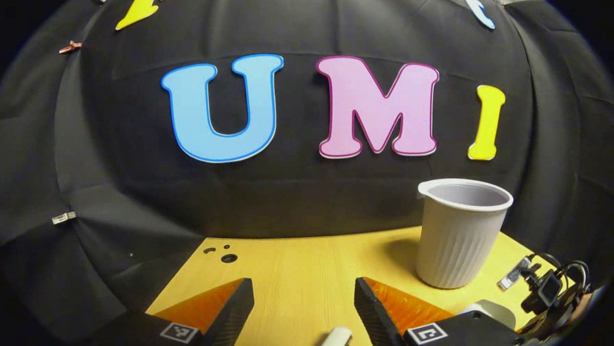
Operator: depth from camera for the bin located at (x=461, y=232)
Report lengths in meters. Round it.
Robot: about 0.34 meters
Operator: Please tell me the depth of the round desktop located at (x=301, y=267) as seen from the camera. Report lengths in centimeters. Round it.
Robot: about 55 centimeters
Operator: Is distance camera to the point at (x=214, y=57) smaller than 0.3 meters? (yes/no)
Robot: no
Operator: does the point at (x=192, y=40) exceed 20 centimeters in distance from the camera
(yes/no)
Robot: yes
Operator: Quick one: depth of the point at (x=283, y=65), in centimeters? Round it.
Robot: about 49 centimeters
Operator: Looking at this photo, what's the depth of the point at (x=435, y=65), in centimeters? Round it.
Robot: about 50 centimeters
